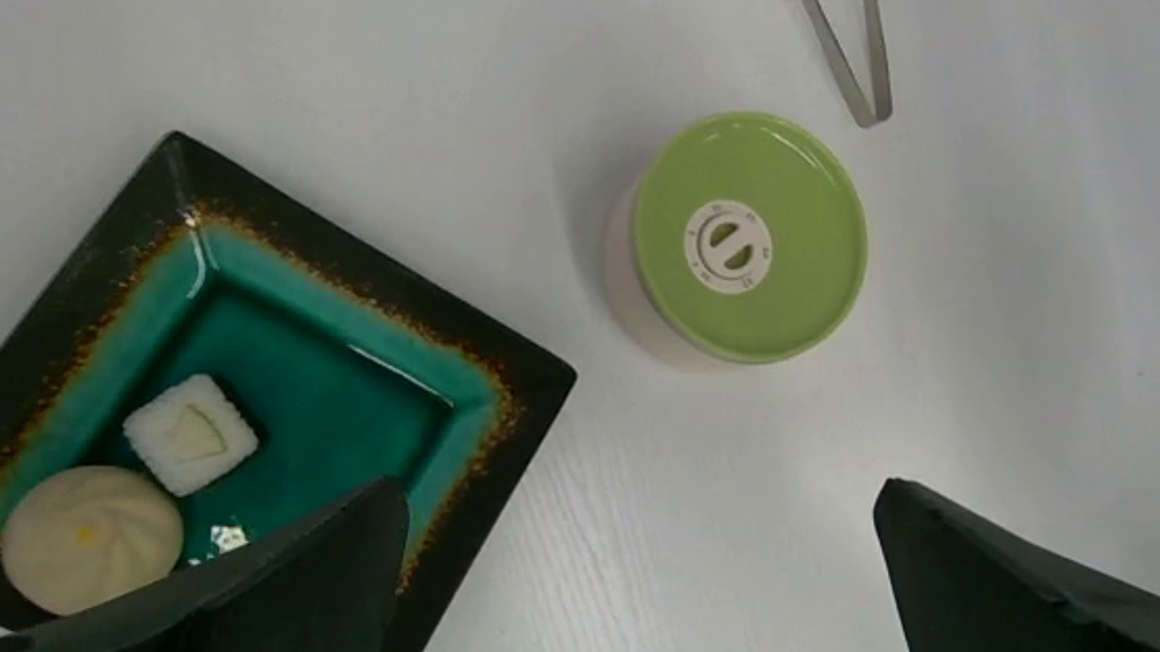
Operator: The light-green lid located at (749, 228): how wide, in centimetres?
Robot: A gripper closing on the light-green lid located at (749, 228) needs an opening of about 11cm.
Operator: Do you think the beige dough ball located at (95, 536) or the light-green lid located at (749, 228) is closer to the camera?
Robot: When the beige dough ball located at (95, 536) and the light-green lid located at (749, 228) are compared by distance to the camera, the closer is the beige dough ball.
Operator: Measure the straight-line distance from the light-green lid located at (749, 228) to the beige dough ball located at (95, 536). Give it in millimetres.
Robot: The beige dough ball located at (95, 536) lies at a distance from the light-green lid located at (749, 228) of about 291mm.
